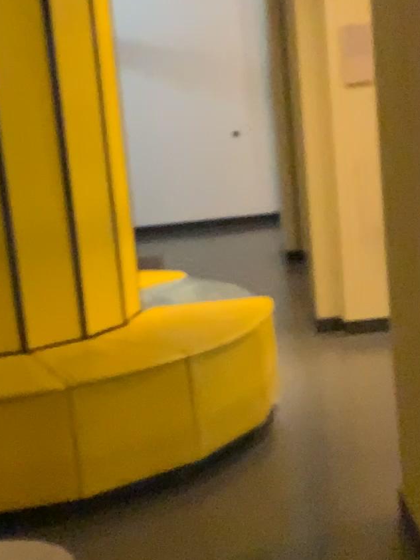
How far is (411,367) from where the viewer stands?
3.04 m

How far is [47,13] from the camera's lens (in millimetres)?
4279

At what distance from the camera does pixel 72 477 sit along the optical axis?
376 cm

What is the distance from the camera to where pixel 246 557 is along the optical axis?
133 inches

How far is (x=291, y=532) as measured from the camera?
3.54 m

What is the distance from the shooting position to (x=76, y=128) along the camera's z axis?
14.4 ft

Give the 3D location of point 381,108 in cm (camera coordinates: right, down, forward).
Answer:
(48, -48, 304)

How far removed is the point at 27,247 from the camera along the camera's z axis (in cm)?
425

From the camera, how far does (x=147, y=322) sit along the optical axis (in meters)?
4.37

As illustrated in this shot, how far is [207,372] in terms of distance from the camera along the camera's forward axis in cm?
412
